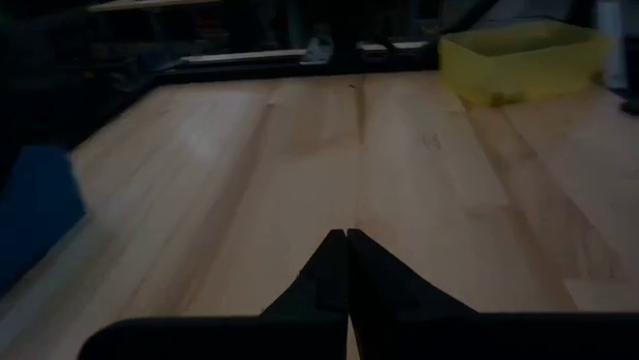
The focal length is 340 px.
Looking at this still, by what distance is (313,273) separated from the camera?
7.3 cm

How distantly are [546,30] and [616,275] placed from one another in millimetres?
437

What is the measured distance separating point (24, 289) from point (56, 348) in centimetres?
7.4

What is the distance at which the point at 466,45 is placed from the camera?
0.50m

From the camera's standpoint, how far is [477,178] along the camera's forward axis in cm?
31.8

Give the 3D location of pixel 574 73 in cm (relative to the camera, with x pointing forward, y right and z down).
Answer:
(43.1, 32.6, -13.7)

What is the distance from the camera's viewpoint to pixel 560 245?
0.25m

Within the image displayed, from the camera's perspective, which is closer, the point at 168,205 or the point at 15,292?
the point at 15,292

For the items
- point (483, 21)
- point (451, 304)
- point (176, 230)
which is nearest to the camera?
point (451, 304)

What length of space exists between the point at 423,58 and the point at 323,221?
400mm

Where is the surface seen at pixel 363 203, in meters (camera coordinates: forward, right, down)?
(0.303, 0.040, 0.022)

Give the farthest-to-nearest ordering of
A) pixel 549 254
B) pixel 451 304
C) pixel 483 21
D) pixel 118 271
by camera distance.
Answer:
pixel 483 21
pixel 118 271
pixel 549 254
pixel 451 304

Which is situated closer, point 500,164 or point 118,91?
point 500,164

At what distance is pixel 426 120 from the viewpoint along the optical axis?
42.2cm

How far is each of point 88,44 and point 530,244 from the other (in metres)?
3.89

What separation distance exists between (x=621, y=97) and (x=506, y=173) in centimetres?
25.2

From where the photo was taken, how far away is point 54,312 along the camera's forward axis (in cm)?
23.3

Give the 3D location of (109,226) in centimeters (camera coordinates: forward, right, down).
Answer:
(30.5, -19.4, 4.3)

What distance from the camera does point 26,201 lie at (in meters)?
0.28

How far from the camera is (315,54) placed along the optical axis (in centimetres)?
61.9

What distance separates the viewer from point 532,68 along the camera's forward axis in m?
0.41

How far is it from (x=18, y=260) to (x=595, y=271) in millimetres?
434
